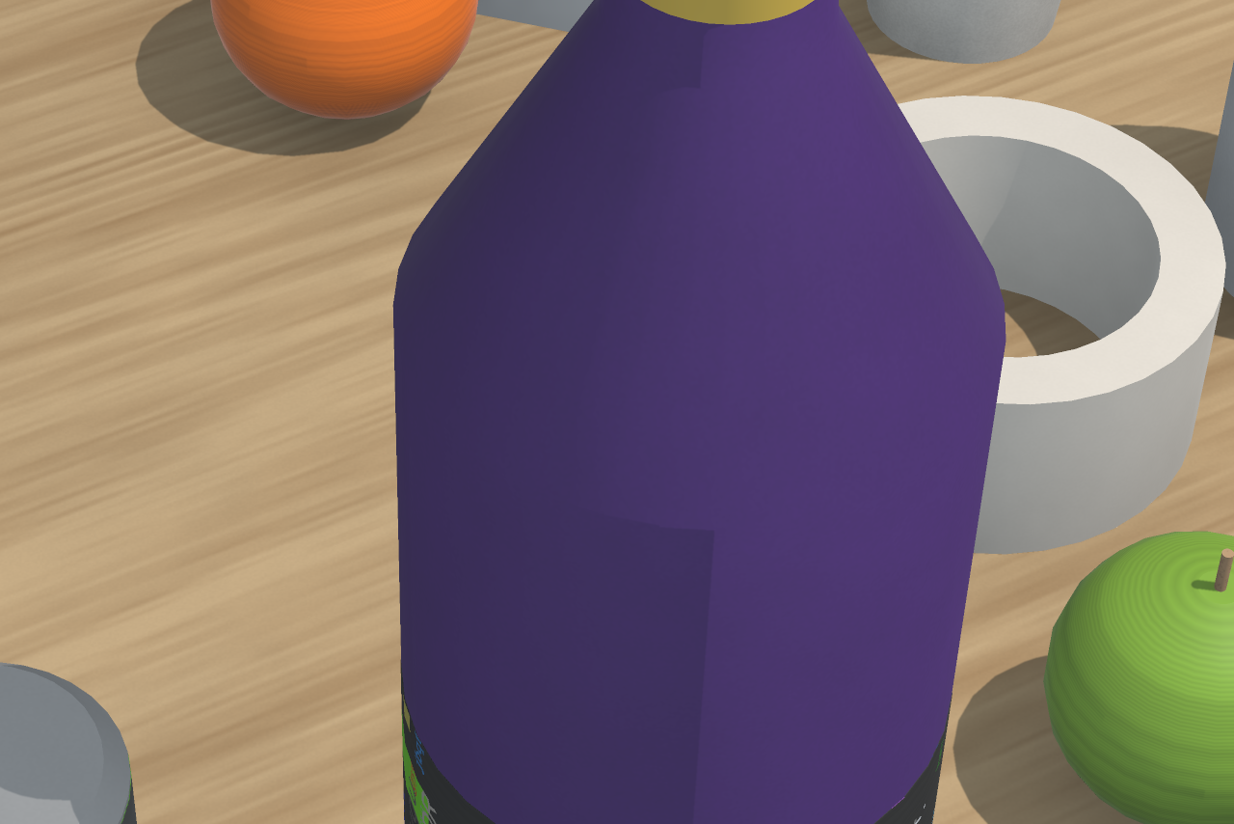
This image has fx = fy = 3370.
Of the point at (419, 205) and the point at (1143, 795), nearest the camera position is the point at (1143, 795).
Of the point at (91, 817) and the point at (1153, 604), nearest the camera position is the point at (91, 817).
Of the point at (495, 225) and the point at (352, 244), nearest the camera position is the point at (495, 225).
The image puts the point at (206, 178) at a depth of eighty-five centimetres.
